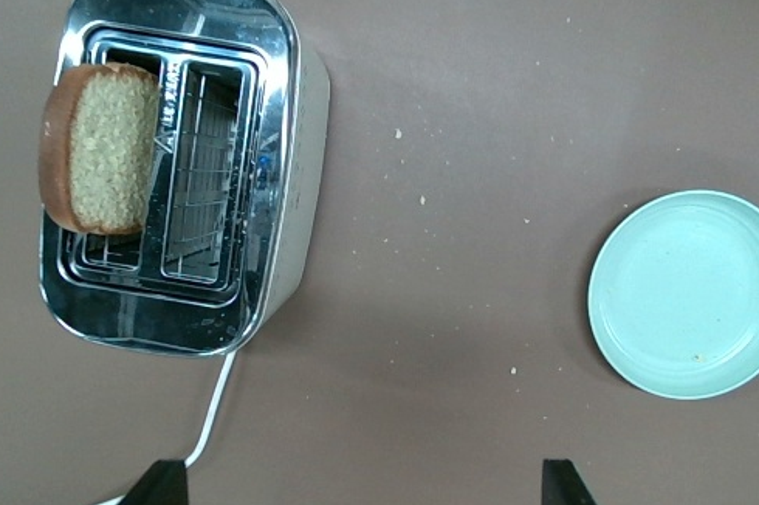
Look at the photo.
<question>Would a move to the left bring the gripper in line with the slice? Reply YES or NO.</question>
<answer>YES.</answer>
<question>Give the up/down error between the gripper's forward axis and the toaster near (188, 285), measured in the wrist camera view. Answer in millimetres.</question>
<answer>16 millimeters up.</answer>
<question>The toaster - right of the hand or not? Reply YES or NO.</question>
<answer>NO.</answer>
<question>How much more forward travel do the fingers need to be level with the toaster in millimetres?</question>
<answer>Approx. 229 millimeters.</answer>
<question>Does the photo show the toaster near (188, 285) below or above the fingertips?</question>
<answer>Above.</answer>
